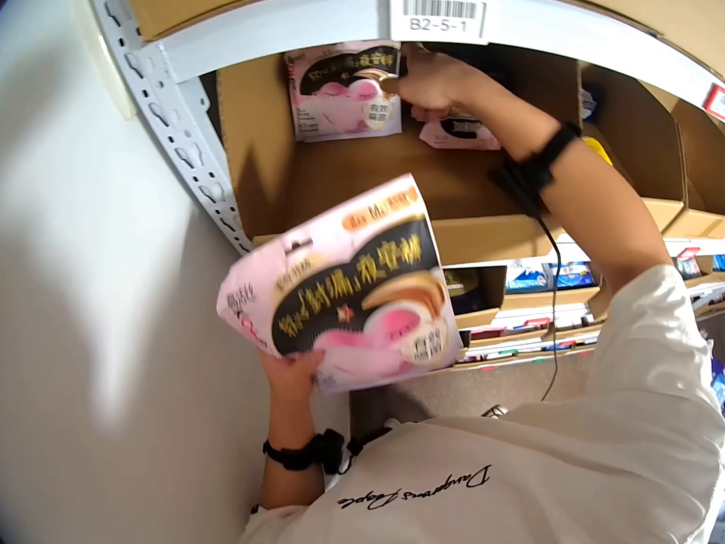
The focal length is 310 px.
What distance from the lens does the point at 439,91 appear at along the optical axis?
0.845ft

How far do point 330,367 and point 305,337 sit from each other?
55mm

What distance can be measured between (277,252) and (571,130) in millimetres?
287

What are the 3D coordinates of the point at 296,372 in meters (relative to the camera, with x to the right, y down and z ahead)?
(-0.071, 0.105, 0.312)

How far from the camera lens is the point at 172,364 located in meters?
0.347

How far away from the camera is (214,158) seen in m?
0.278

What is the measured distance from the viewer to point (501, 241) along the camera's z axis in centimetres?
36.4

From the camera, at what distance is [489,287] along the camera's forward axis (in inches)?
26.40

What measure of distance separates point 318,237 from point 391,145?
0.380 metres

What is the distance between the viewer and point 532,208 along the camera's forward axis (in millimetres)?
297

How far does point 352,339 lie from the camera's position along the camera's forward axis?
279mm

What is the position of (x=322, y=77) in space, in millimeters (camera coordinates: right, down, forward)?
(-78, -330, 455)

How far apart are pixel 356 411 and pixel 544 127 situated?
155.7cm

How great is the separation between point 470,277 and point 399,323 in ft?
1.738

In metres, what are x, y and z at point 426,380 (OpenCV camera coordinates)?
(0.314, 0.548, 1.481)

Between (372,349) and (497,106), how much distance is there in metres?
0.248

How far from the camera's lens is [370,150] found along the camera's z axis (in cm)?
56.5

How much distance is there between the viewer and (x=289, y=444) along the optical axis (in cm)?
35.5
